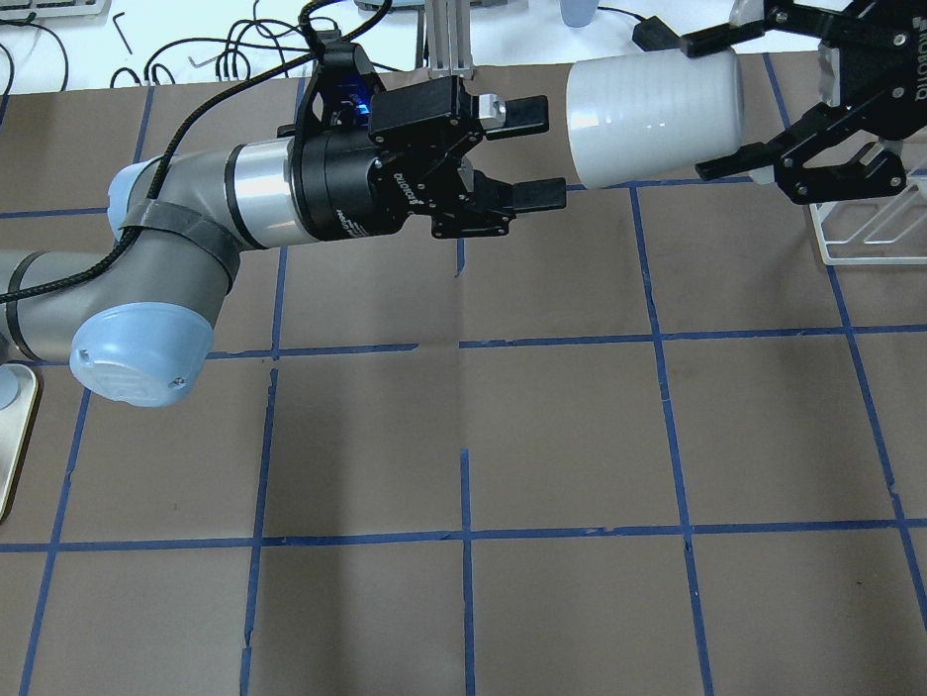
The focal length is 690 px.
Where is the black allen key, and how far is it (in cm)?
(115, 19), 129.0 cm
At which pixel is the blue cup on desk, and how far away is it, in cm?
(577, 14), 118.9 cm
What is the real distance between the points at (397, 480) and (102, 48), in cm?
100.3
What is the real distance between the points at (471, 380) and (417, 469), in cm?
13.0
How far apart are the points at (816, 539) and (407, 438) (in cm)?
47.4
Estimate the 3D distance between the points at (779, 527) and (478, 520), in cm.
33.5
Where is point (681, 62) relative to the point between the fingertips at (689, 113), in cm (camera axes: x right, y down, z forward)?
-1.1, -1.9, -2.0
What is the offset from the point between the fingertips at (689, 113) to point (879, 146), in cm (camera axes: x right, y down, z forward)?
10.3, 1.8, -0.2
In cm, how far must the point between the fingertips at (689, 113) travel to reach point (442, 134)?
14.4
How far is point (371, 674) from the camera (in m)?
0.733
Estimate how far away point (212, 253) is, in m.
0.466
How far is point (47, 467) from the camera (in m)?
0.845
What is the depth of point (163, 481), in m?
0.831
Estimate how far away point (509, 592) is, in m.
0.756
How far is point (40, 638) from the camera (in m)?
0.767
